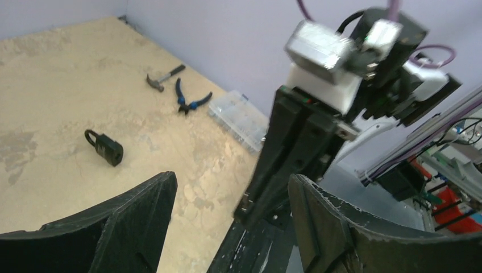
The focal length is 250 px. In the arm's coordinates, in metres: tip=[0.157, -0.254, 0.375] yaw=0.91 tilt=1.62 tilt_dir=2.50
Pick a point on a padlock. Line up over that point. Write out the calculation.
Padlock: pixel (109, 149)
Going straight down, the gripper lands: below the image
Error right in the image ≈ -0.141 m
Error up in the image ≈ 0.230 m
Image right, in the arm's axes = (cos(yaw), sin(yaw)) = (cos(0.91), sin(0.91)) = (0.614, 0.790)
Image up, in the arm's axes = (-sin(yaw), cos(yaw)) = (-0.790, 0.614)
Move = error right × image right + error up × image up = -0.141 × (0.614, 0.790) + 0.230 × (-0.790, 0.614) = (-0.268, 0.030) m
New position = tip + move = (0.157, -0.254) + (-0.268, 0.030) = (-0.111, -0.224) m
Length of the move = √((-0.268)² + 0.030²) = 0.270 m
Lined up before moving (within 0.02 m)? 0.270 ≥ 0.02, so no
